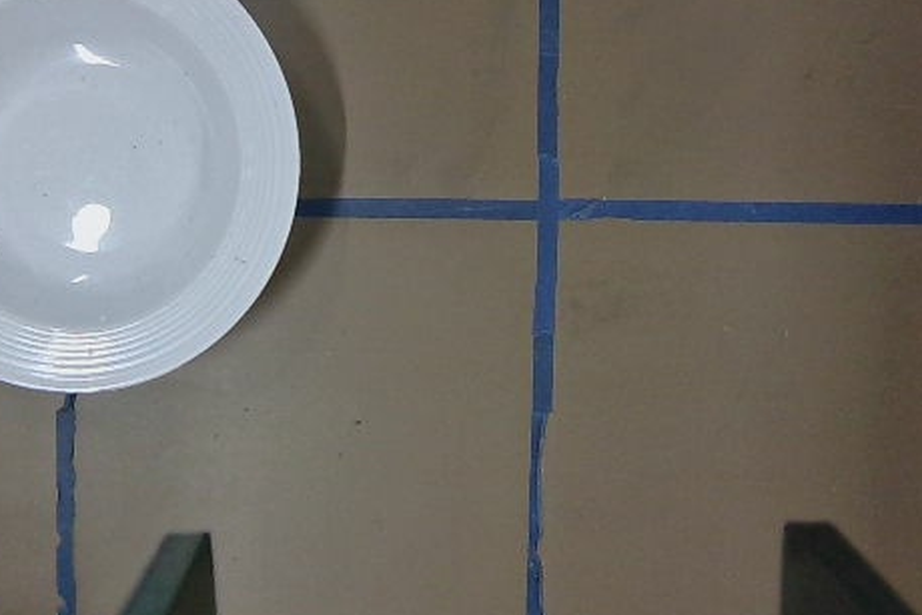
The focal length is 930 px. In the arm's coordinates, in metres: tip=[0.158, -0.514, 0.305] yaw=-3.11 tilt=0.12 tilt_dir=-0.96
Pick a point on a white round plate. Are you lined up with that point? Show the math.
White round plate: at (69, 147)
Going straight down, the gripper lands at: (490, 332)
Offset right in the image: about -0.210 m
Offset up in the image: about 0.097 m
Image right, in the arm's axes = (cos(yaw), sin(yaw)) = (cos(-3.11), sin(-3.11)) = (-1.000, -0.032)
Image up, in the arm's axes = (-sin(yaw), cos(yaw)) = (0.032, -1.000)
Move = offset right * image right + offset up * image up = -0.210 * (-1.000, -0.032) + 0.097 * (0.032, -1.000) = (0.213, -0.090) m
Target = tip + move = (0.158, -0.514) + (0.213, -0.090) = (0.371, -0.604) m
Length of the move = sqrt(0.213^2 + (-0.090)^2) = 0.231 m
Lined up (within 0.02 m)? 0.231 >= 0.02, so no
